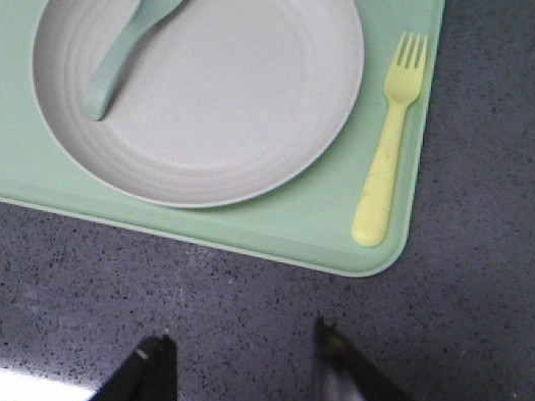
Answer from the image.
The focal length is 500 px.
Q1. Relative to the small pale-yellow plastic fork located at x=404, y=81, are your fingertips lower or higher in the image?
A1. In the image, the fingertips appear lower than the small pale-yellow plastic fork located at x=404, y=81.

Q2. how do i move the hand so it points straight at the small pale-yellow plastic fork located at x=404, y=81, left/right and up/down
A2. Needs 11.7 centimetres right and 4.6 centimetres up to point at the small pale-yellow plastic fork.

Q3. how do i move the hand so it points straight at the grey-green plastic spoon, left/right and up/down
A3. Needs 9.0 centimetres left and 5.0 centimetres up to point at the grey-green plastic spoon.

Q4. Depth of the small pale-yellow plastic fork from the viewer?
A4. It's 36.0 centimetres away.

